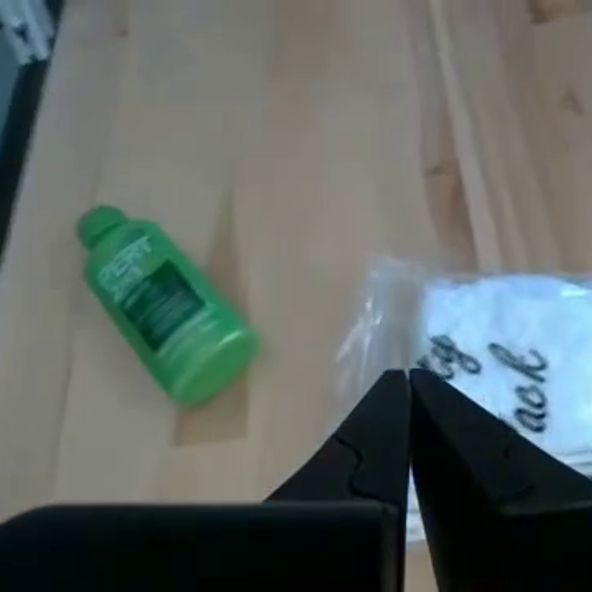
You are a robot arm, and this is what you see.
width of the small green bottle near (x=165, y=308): 3.7cm
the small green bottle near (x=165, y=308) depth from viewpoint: 19.9cm
